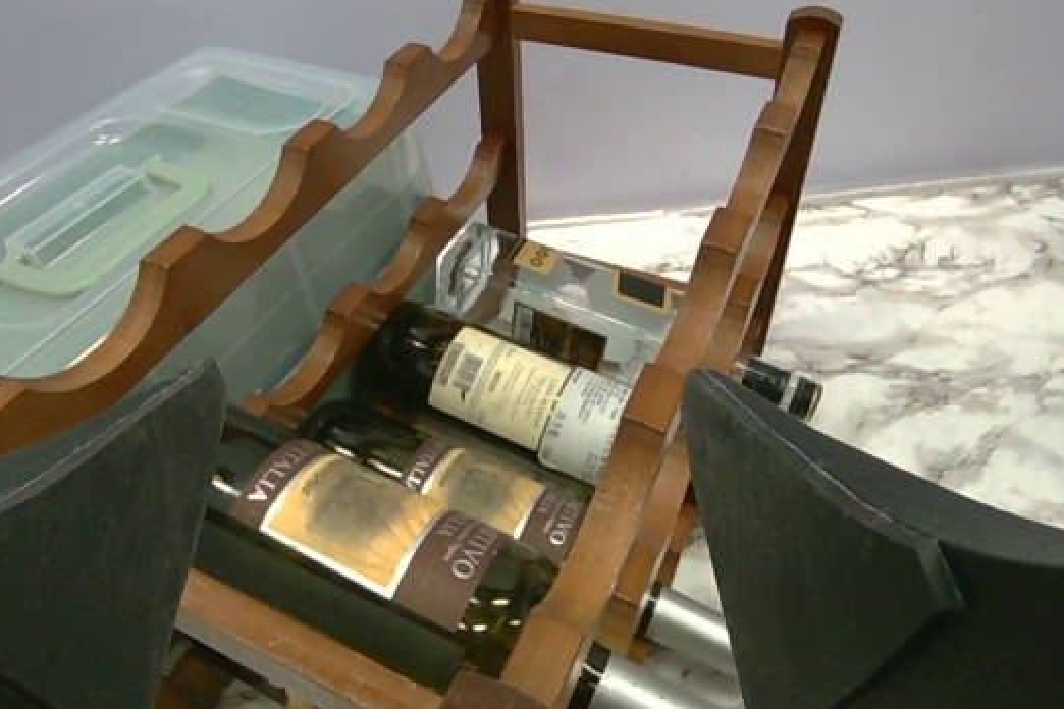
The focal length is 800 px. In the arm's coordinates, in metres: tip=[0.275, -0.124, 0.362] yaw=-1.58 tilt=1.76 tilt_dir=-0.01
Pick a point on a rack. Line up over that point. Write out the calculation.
Rack: pixel (636, 524)
Going straight down, the gripper lands at: (480, 693)
Offset right in the image ~ 0.049 m
Offset up in the image ~ 0.039 m
Image right, in the arm's axes = (cos(yaw), sin(yaw)) = (cos(-1.58), sin(-1.58)) = (-0.009, -1.000)
Image up, in the arm's axes = (-sin(yaw), cos(yaw)) = (1.000, -0.009)
Move = offset right * image right + offset up * image up = 0.049 * (-0.009, -1.000) + 0.039 * (1.000, -0.009) = (0.039, -0.049) m
Target = tip + move = (0.275, -0.124) + (0.039, -0.049) = (0.314, -0.173) m
Length of the move = sqrt(0.039**2 + (-0.049)**2) = 0.063 m
Already lined up (within 0.02 m)? 0.063 >= 0.02, so no
